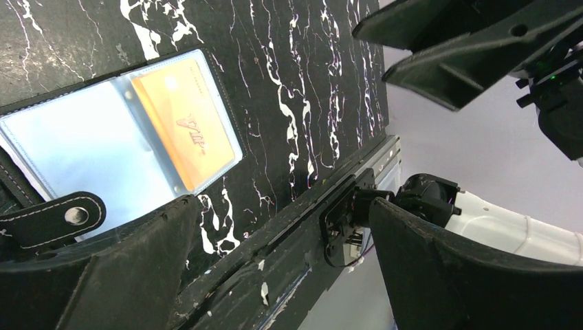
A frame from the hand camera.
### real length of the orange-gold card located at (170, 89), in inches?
3.4

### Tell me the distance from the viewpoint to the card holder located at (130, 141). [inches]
7.3

